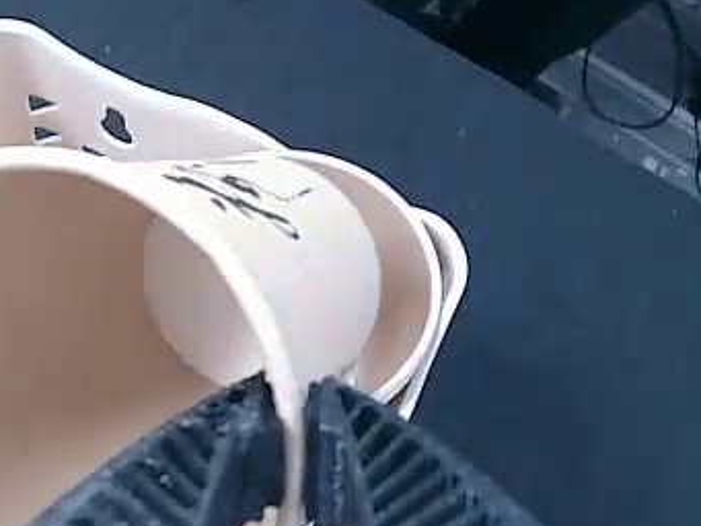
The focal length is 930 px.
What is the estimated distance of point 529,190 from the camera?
0.426 m

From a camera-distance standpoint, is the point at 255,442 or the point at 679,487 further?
the point at 679,487

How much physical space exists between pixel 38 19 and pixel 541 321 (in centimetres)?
25.9

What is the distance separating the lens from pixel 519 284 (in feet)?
1.336

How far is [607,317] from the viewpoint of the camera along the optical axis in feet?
1.341

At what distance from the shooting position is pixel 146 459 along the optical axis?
108mm

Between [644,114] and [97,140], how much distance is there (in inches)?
45.85

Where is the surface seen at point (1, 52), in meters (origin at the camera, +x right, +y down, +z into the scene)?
(-0.093, -0.056, 0.247)

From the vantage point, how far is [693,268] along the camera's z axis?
425 millimetres

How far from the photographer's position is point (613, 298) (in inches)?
16.24

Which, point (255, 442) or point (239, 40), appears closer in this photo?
point (255, 442)

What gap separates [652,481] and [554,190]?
134 mm

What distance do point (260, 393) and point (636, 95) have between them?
1293 millimetres

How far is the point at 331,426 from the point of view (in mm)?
120

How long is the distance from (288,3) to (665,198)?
199 millimetres

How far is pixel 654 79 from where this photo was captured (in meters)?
1.341

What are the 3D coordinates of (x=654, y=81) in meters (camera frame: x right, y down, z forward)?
(0.436, -0.261, 1.340)

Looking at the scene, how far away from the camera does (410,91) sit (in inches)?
17.13

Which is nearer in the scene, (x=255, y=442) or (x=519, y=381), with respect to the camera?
(x=255, y=442)

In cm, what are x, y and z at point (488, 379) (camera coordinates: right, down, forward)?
(5.7, 4.8, 38.9)
